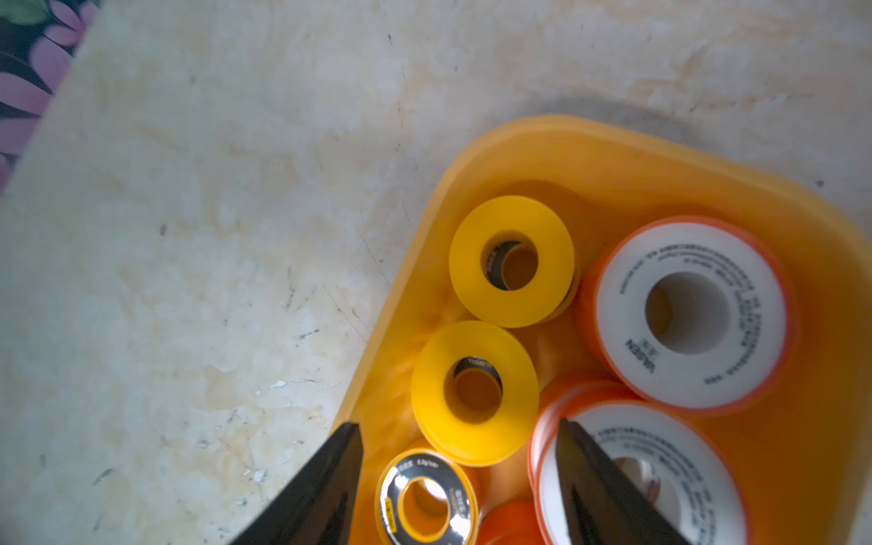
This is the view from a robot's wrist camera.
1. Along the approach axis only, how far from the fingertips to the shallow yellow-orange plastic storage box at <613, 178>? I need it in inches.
3.0
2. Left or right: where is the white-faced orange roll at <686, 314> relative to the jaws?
right
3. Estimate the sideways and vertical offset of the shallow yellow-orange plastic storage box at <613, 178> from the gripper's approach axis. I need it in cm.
7.4 to the right and 5.9 up
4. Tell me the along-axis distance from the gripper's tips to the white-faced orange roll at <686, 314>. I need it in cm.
5.9
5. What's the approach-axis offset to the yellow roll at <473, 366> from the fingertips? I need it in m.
0.045
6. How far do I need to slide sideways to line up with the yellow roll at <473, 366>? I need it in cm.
1.2 to the right
